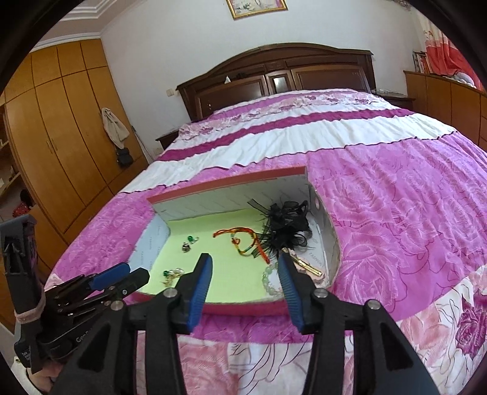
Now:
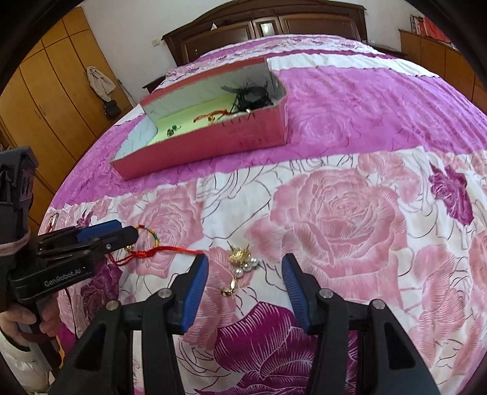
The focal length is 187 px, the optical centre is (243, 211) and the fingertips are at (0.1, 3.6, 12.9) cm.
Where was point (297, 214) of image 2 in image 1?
out of view
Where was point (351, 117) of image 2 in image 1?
[399, 260]
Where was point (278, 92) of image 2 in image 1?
[317, 213]
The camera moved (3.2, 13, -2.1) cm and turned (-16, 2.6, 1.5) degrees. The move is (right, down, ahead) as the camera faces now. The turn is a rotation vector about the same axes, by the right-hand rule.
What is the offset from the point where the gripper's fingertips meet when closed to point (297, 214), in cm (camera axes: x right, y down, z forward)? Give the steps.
In image 1: out of view, so can't triangulate
Depth ~ 14.7 cm
Right of the camera ~ 4.4 cm
Down from the camera ~ 0.3 cm
Offset = (right, down, depth) - fingertips = (4.4, 0.3, 14.7) - (0.1, 3.6, 12.9) = (4.3, -3.3, 1.8) cm
If I closed now, would that point be between the fingertips? no
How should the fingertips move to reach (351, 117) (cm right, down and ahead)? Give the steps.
In image 1: (399, 260)
Lens distortion: too large to triangulate
Depth ~ 19.5 cm
Right of the camera ~ 14.3 cm
Down from the camera ~ -12.5 cm
Offset = (right, down, depth) - fingertips = (14.3, -12.5, 19.5) - (0.1, 3.6, 12.9) = (14.2, -16.1, 6.6) cm
If I closed now, would that point be between the fingertips? no
